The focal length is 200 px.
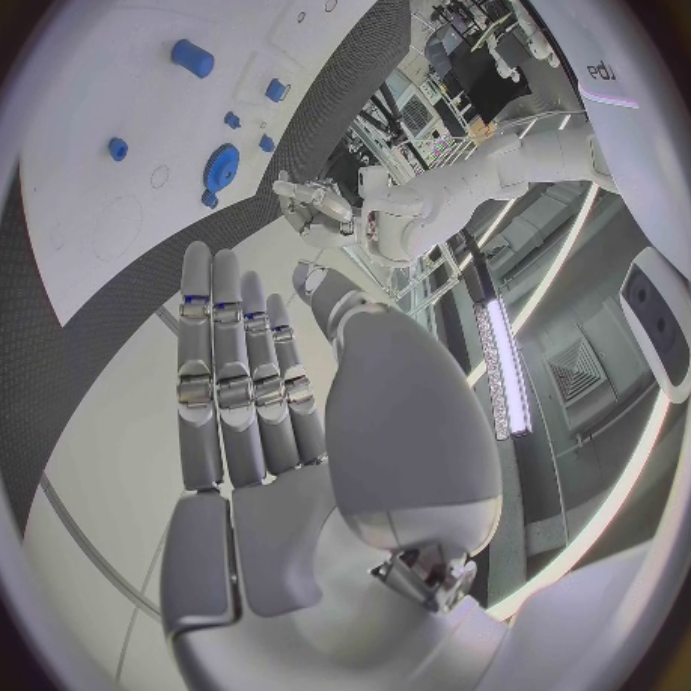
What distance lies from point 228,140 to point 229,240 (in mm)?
271

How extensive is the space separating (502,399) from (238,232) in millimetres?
842

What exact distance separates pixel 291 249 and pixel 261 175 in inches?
39.63

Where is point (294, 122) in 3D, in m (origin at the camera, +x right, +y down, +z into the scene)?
(-0.096, -0.348, 0.296)

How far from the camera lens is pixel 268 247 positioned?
1.196 metres

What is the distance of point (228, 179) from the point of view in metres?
0.232

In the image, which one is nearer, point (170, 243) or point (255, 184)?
point (170, 243)

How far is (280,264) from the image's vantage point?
1256mm

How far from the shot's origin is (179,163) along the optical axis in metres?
0.148

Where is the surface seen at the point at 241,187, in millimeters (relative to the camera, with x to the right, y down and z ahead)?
(-199, -246, 316)

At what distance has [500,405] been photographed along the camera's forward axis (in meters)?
0.509

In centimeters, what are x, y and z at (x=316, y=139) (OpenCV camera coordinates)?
(-7.2, -44.3, 43.4)

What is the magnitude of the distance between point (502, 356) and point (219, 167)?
777mm

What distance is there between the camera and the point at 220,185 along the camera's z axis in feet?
0.742

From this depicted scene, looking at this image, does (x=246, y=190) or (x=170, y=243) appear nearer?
(x=170, y=243)

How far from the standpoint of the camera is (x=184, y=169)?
16.1 centimetres

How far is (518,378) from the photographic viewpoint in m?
0.481

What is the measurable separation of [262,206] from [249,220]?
0.166ft

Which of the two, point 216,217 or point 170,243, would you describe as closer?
point 170,243

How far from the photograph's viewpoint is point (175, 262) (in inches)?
10.67

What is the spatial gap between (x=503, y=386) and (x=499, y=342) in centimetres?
11.3
